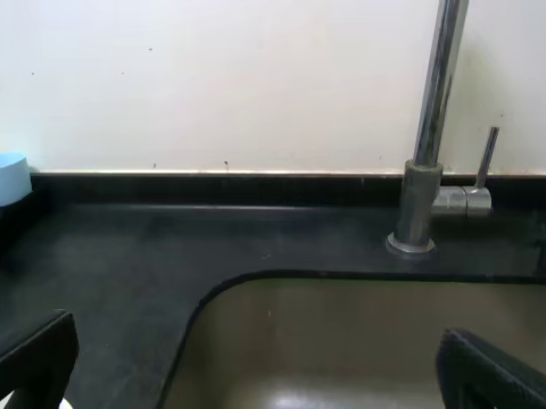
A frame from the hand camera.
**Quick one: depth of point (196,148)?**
498 millimeters.

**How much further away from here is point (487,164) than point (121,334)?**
84 millimeters.

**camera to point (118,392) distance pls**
256 millimeters.

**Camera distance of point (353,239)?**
438 millimeters.

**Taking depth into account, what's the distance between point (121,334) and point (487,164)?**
390 millimeters.

